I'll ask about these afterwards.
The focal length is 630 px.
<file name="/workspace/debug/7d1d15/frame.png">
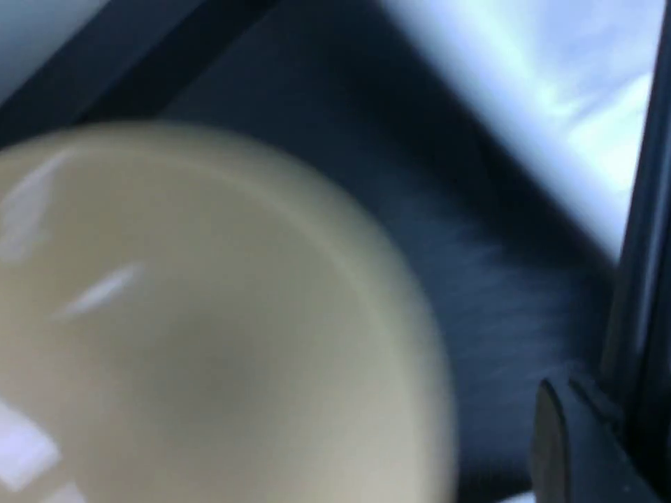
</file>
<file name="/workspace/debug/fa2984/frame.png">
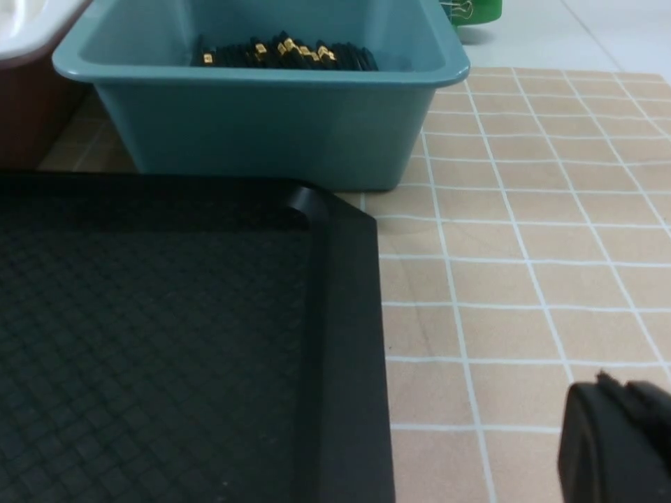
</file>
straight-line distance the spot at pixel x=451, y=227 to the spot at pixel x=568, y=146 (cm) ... 16.2
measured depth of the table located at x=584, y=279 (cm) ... 36.6
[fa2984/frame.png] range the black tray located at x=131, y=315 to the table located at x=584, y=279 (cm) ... 25.3
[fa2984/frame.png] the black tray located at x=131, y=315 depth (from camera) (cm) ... 32.8
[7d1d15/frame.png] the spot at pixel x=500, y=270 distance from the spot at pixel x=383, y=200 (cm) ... 6.5
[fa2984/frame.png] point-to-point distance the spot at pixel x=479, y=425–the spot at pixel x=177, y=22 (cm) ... 45.8
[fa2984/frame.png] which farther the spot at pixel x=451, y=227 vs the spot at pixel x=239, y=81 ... spot at pixel x=451, y=227
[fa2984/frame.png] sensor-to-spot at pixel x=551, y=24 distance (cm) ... 73.2
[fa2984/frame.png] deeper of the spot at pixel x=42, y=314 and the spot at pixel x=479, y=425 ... spot at pixel x=42, y=314
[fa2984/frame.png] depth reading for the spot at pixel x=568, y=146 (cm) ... 49.7
